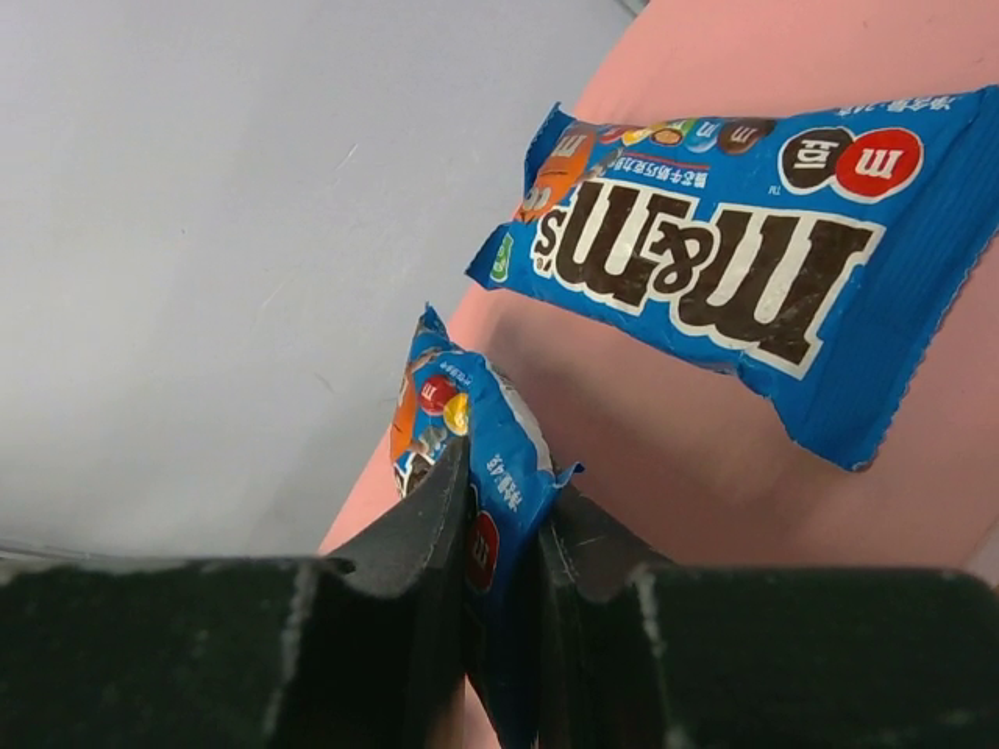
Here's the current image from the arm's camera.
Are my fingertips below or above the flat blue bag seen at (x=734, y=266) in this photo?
Below.

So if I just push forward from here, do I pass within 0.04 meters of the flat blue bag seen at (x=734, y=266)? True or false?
False.

